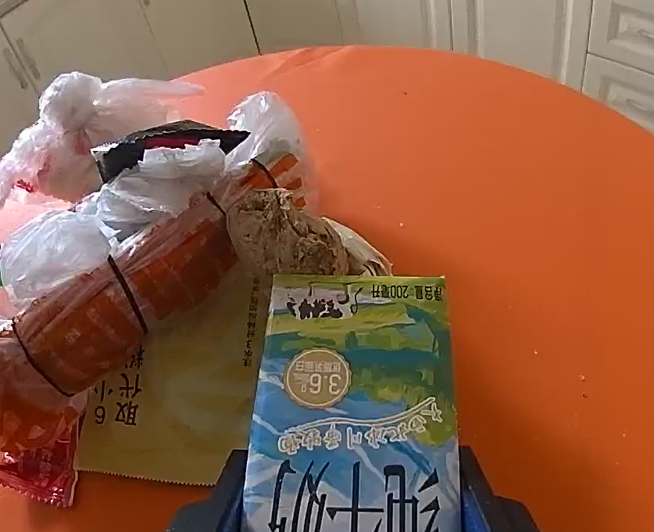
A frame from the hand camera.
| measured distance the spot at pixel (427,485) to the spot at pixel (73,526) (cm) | 13.0 |
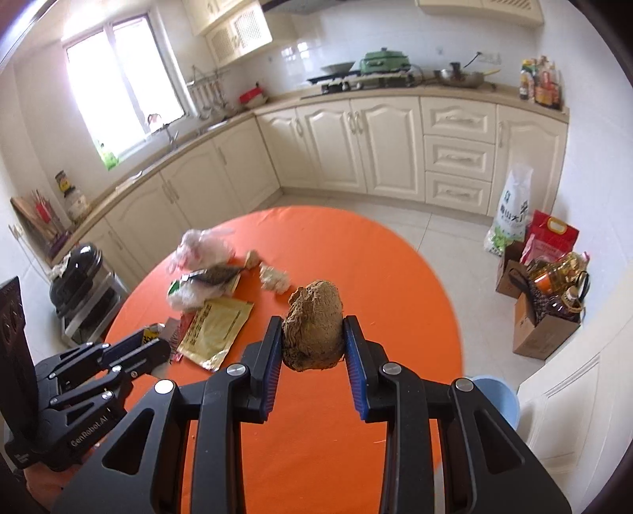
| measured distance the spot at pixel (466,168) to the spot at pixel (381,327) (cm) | 126.3 |
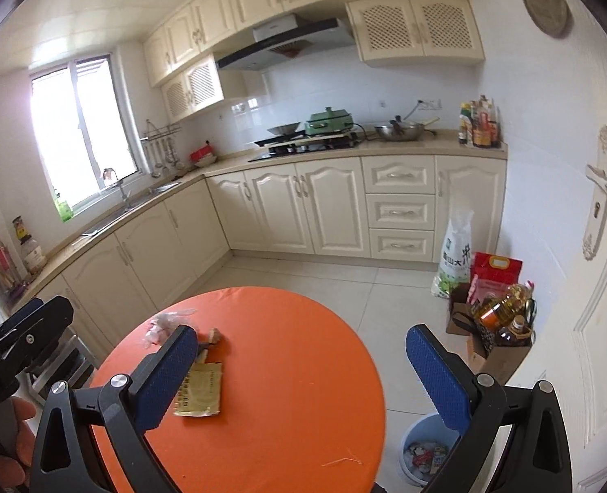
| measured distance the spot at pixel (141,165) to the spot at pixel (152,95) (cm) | 71.3 |
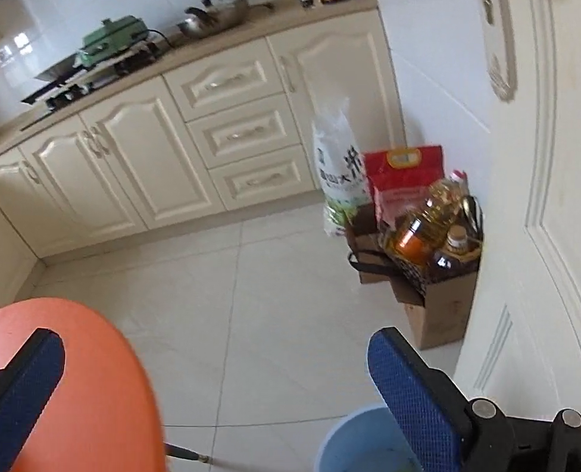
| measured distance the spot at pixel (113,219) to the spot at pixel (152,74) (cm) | 77.9 |
